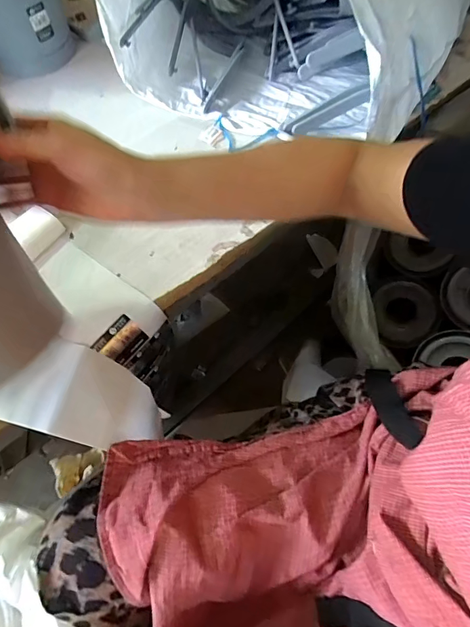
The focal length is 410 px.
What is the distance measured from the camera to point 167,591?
15.88 inches

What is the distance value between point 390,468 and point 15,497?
800mm

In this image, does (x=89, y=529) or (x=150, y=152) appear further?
(x=150, y=152)

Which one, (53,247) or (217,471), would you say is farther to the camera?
(53,247)

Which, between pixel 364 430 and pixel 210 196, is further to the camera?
pixel 364 430

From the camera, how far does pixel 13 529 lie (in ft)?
1.522

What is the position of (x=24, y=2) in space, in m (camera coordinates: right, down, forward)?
(-0.336, -0.497, 0.593)

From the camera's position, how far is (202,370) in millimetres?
960

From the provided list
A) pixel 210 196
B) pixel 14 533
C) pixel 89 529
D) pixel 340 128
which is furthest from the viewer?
pixel 340 128

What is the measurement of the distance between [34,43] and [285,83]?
1.433 feet

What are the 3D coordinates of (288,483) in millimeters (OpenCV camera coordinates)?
(54, 179, 453)

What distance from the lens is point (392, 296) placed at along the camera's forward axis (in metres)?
0.898

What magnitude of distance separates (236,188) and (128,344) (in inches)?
9.42

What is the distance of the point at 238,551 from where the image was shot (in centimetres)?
42.9

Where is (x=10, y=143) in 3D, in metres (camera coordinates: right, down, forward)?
(-0.164, -0.125, 0.278)

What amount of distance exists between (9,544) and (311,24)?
0.846m

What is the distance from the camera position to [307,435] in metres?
0.483

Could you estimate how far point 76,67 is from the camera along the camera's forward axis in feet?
2.279

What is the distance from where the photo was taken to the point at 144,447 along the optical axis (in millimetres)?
452

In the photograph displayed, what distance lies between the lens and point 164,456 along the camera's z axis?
0.455 meters

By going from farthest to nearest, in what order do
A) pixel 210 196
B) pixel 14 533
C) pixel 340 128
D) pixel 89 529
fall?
pixel 340 128
pixel 14 533
pixel 89 529
pixel 210 196

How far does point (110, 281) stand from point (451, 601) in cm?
46.4

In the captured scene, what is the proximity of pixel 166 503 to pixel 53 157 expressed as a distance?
329 mm
